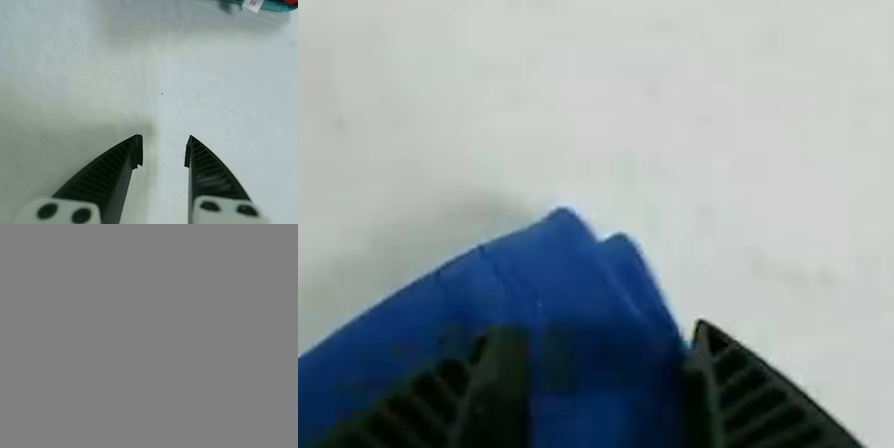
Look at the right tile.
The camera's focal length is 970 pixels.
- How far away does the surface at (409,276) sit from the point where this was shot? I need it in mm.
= 159
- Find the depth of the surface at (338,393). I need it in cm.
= 14.0
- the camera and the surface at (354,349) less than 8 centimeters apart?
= no
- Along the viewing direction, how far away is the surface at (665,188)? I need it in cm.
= 16.1
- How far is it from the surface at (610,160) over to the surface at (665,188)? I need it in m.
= 0.010
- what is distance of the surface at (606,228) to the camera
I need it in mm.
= 160
